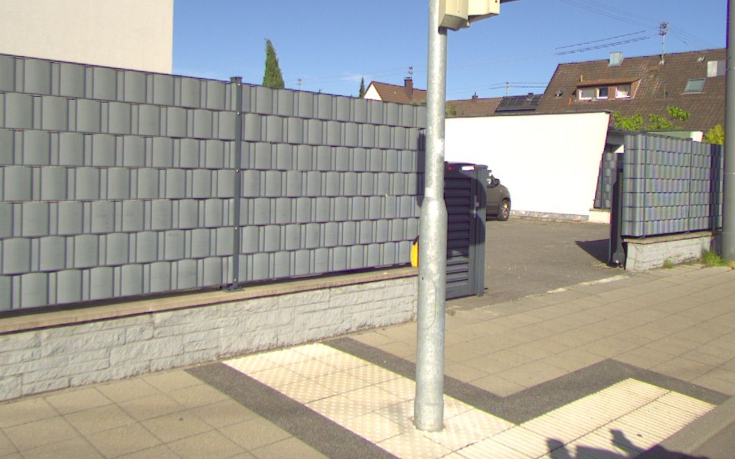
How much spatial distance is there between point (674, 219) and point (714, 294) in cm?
240

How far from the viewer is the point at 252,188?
4780 millimetres

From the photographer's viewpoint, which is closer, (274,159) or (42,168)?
(42,168)

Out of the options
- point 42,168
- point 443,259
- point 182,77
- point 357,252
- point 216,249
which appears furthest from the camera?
point 443,259

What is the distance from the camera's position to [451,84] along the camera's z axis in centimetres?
371

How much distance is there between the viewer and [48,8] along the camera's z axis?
8.37m

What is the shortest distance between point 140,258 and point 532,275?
5809 millimetres

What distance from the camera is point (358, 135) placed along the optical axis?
548 centimetres

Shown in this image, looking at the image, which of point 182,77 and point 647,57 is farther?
point 647,57

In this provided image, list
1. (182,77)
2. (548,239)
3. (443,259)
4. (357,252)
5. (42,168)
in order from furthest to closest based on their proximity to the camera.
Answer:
(548,239)
(443,259)
(357,252)
(182,77)
(42,168)

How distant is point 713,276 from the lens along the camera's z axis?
30.2 ft

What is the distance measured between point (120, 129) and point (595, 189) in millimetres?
15666

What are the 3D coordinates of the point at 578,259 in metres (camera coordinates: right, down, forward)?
(3.23, 0.43, 10.35)

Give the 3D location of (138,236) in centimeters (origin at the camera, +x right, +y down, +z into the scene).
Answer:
(-148, 4, 420)

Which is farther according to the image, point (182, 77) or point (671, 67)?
point (671, 67)

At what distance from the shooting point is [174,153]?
431 cm

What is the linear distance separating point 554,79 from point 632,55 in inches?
245

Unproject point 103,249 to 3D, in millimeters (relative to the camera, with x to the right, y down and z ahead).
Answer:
(-1628, 120, 3996)

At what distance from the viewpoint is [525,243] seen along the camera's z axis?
12363 mm

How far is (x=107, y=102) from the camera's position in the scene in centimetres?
397

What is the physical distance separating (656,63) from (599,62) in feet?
16.1

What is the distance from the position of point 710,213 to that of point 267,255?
9153mm

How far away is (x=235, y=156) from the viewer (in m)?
4.66
